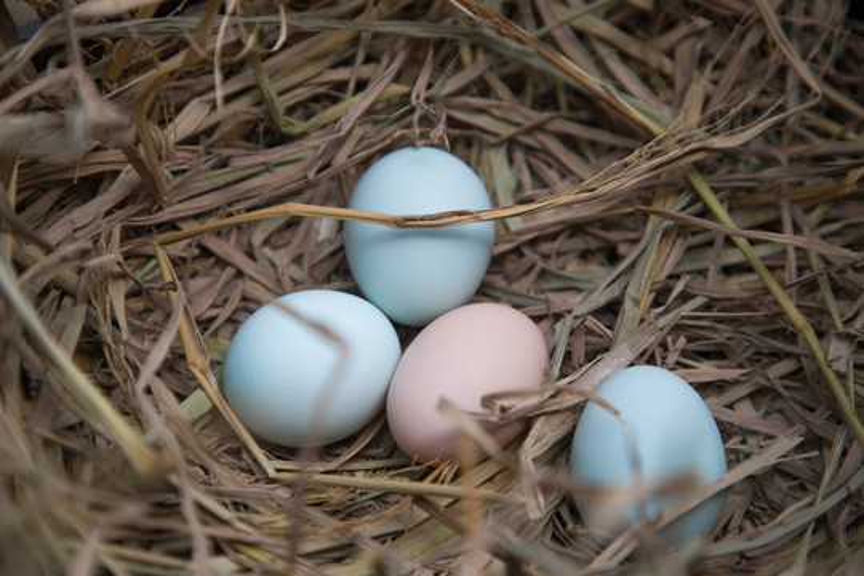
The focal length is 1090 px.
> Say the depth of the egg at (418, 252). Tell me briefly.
The egg at (418, 252) is at a depth of 329 mm.
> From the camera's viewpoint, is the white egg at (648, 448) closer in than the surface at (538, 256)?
yes
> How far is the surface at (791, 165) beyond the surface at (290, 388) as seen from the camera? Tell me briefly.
The range offset of the surface at (791, 165) beyond the surface at (290, 388) is 48 mm.
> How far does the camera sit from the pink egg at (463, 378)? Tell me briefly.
The z-distance from the camera to the pink egg at (463, 378) is 312 mm.
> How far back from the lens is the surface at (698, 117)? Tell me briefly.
The surface at (698, 117) lies at roughly 355 mm from the camera.
